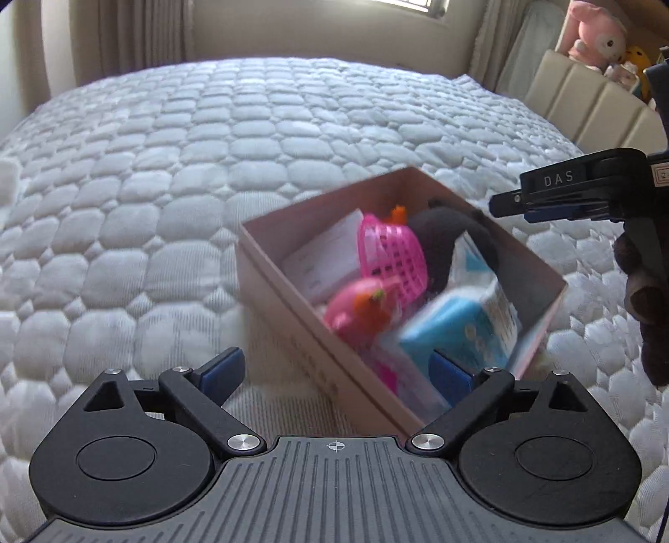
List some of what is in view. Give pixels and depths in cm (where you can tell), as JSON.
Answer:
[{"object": "blue packet", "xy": [460, 329], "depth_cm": 16.8}, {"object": "padded headboard", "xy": [586, 104]}, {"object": "blurred pink pig toy", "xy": [359, 309], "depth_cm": 15.7}, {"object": "open cardboard box", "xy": [292, 317], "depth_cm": 18.1}, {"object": "pink basket", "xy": [393, 255], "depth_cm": 20.1}, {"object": "black plush", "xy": [443, 238], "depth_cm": 22.9}]

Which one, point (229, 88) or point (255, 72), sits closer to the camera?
point (229, 88)

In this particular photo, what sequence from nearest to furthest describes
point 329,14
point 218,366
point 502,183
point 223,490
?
point 223,490 < point 218,366 < point 502,183 < point 329,14

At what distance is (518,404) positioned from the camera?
0.08 meters

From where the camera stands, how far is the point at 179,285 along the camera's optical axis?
0.23 metres

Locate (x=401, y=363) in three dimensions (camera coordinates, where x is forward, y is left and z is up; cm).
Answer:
(16.4, -3.6, -4.8)

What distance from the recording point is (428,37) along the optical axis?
142.0 cm

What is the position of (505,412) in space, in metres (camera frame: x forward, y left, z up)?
(0.081, -0.054, -0.043)

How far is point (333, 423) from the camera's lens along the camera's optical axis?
184 mm

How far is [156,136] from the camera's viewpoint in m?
0.40

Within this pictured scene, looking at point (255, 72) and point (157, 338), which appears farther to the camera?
point (255, 72)

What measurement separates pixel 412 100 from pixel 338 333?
0.66m

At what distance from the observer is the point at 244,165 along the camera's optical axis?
14.03 inches

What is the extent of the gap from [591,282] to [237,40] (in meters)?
1.79

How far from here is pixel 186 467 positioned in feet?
0.16

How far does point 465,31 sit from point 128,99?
1919 mm

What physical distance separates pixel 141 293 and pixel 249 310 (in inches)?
3.82

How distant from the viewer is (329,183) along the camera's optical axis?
0.35m
